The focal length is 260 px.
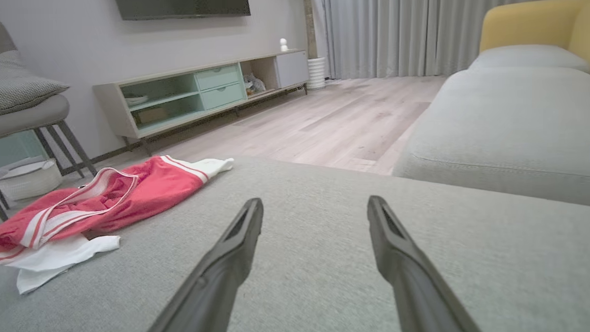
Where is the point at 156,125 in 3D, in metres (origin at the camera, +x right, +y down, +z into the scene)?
(-1.014, -0.295, 1.988)

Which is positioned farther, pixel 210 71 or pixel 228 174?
pixel 210 71

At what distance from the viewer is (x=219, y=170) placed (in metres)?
0.48

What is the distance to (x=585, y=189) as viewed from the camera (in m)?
0.37

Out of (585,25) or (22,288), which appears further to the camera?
(585,25)

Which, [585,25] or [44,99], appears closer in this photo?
[44,99]

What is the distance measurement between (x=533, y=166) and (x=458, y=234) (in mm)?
303

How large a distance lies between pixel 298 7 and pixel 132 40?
6.814 feet

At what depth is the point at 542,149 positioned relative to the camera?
0.43 meters

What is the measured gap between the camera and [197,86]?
6.869ft

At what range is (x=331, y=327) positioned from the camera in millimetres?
184

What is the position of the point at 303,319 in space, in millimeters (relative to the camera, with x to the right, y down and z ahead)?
(7, 120, 194)

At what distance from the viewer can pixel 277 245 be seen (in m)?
0.27

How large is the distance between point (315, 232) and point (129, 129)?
1.94 m

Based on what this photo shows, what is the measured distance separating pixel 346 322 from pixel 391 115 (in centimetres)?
193.2

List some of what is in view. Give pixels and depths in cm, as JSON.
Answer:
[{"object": "garment", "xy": [96, 200], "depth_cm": 40.1}]

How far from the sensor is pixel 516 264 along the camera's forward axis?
0.20 metres

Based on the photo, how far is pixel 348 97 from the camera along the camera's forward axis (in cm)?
272.9
